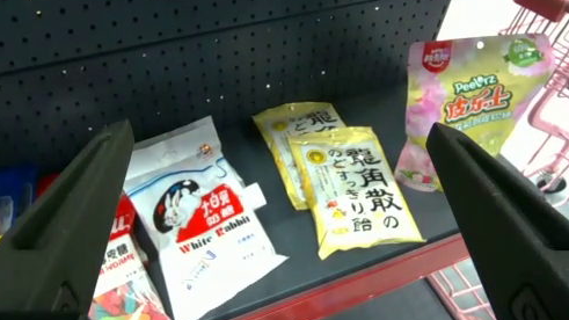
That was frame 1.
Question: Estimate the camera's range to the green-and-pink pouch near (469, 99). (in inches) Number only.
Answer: 18.2

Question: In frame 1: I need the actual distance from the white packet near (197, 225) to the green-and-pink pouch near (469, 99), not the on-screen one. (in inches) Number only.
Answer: 13.9

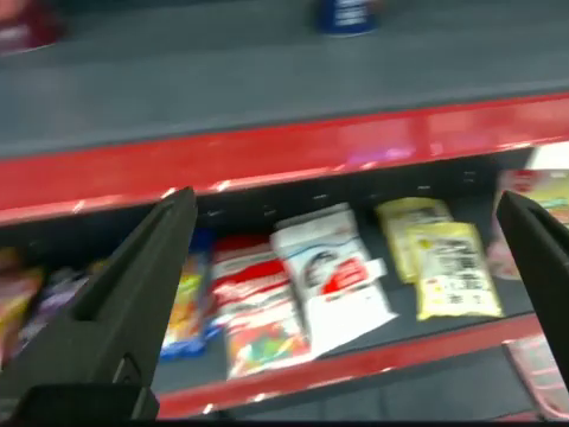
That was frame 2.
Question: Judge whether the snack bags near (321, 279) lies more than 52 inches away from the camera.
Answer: No.

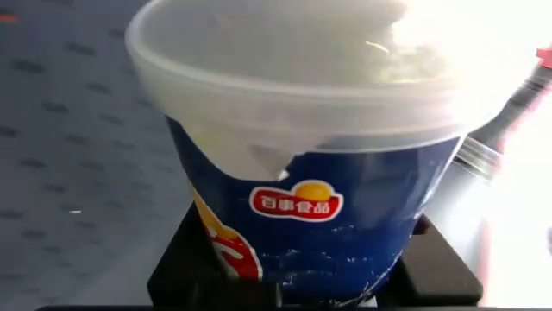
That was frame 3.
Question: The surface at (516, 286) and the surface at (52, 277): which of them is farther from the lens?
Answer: surface at (516, 286)

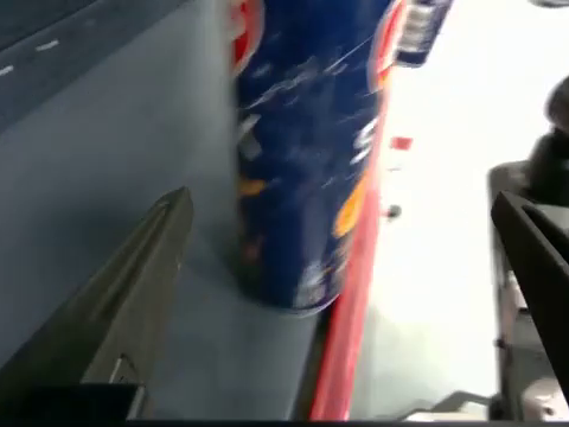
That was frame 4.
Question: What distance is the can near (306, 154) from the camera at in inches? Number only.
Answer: 5.9

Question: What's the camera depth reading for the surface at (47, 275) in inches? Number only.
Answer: 9.9

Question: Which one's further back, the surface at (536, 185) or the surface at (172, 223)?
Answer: surface at (536, 185)

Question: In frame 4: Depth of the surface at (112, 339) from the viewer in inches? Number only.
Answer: 3.0

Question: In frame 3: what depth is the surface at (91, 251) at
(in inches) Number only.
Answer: 9.7

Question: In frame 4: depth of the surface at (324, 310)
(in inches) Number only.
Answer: 9.2

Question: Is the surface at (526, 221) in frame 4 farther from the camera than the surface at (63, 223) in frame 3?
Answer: No.

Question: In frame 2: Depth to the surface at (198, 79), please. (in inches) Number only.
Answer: 13.7

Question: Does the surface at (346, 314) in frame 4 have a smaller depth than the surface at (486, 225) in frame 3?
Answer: Yes.

